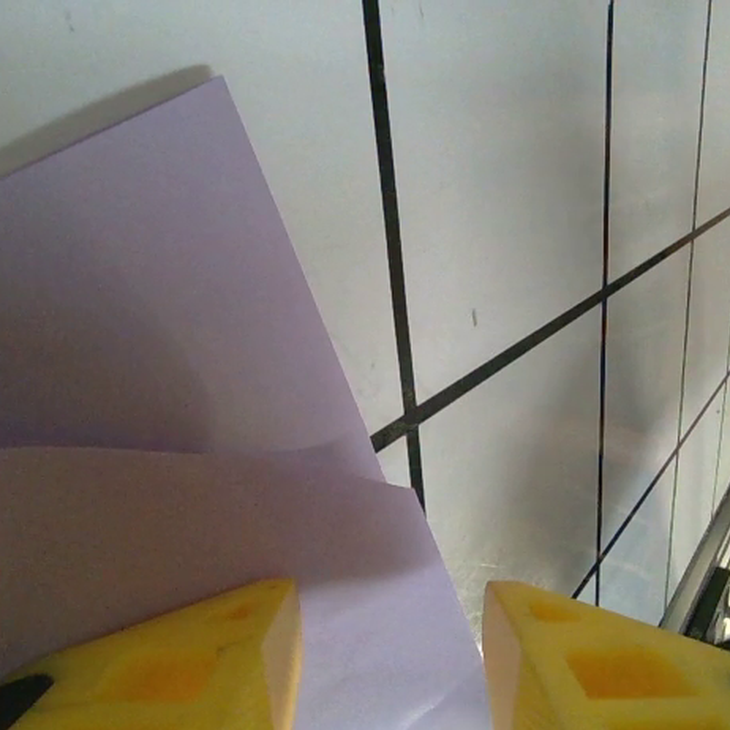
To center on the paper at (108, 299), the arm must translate left.
